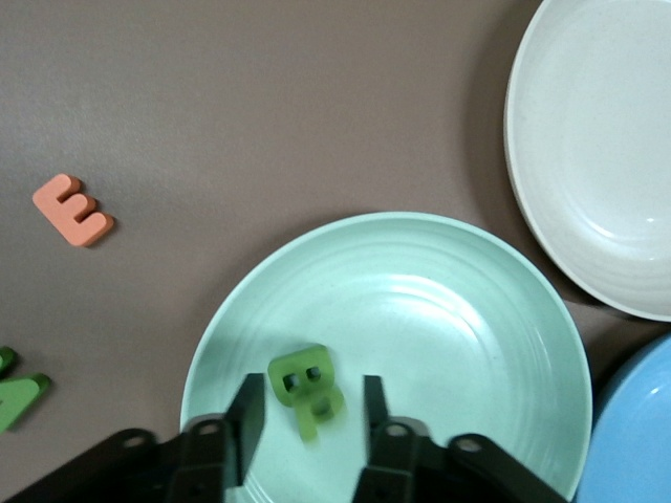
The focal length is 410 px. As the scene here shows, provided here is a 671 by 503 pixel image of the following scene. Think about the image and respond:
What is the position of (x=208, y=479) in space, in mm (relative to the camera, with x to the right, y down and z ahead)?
(-29, 49, 88)

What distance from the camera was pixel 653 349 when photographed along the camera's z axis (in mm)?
214

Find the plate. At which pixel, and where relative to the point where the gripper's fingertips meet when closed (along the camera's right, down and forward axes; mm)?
[451,335], offset (70, -20, 50)

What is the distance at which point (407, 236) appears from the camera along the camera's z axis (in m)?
0.19

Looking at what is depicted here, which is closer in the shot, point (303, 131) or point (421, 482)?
point (421, 482)

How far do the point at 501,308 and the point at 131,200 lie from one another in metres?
0.19

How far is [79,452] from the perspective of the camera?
199 millimetres

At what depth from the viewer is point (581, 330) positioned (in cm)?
23.4

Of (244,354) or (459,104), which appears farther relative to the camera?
(459,104)

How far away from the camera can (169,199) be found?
20.0 cm

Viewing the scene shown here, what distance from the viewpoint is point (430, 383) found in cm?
21.5

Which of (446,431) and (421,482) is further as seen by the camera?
(446,431)

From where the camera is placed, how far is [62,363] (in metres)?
0.20

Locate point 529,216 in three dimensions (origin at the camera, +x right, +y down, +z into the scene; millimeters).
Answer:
(95, -20, 200)

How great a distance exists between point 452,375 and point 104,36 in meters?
0.24

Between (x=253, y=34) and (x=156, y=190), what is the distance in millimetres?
92

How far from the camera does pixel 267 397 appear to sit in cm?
20.3

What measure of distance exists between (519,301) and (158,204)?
18.6 centimetres
